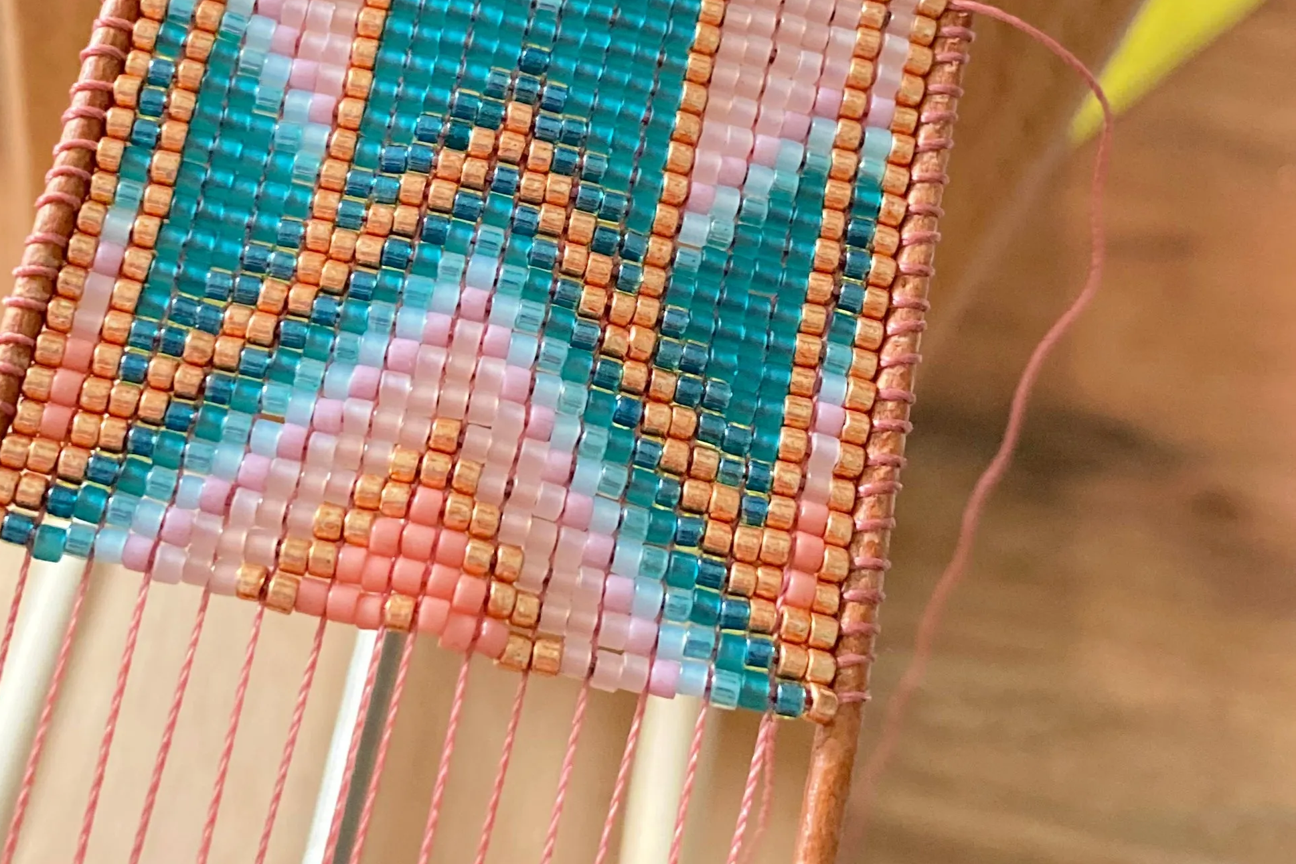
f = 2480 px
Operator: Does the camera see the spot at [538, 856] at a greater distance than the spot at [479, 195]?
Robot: Yes
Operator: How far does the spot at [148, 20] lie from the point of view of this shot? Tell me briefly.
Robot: Approximately 10.9 cm.
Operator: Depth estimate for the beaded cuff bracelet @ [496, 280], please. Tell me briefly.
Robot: Approximately 10.8 cm.
